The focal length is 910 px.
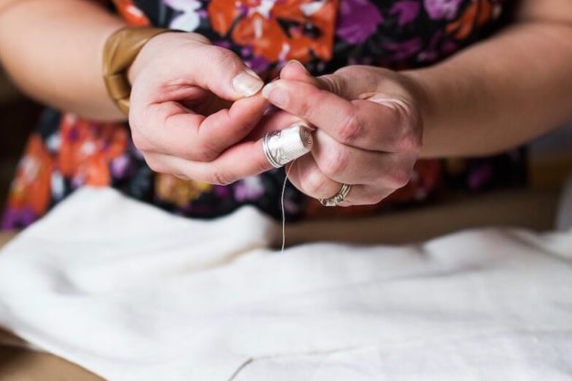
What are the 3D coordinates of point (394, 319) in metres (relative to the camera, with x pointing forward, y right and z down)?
(0.69, 0.08, 0.10)

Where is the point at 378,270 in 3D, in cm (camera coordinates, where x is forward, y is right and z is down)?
(75, 8, 7)

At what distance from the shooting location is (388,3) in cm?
83

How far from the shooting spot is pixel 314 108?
1.84 ft

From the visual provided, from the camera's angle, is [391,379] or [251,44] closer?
[391,379]

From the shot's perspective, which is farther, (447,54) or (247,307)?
(447,54)

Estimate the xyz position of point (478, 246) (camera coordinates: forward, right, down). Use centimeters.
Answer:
(80, 17, 5)

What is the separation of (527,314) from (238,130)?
29 cm

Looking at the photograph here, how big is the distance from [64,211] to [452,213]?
40 cm

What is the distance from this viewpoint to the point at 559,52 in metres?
0.85

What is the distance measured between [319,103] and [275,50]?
0.30 metres

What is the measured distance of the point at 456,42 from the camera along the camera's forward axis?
884mm

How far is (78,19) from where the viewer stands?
2.67 ft

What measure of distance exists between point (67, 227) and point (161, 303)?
0.47 ft

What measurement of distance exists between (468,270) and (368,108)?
236mm

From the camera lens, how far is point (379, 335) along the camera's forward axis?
0.68 m

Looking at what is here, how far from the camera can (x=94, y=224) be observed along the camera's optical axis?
0.82 m

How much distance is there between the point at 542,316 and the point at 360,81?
0.24 m

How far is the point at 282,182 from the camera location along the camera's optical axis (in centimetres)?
90

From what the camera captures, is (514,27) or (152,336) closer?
(152,336)

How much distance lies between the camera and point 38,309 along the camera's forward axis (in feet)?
2.34
